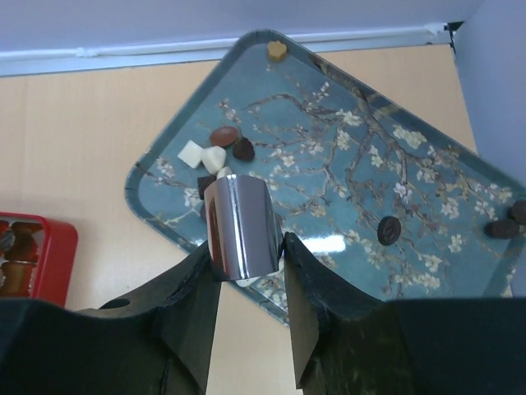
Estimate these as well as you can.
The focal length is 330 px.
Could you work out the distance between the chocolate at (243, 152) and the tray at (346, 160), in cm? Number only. 13.2
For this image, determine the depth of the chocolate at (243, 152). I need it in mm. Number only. 401
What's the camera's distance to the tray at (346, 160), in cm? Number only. 41.6
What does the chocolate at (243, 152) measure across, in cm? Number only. 2.6
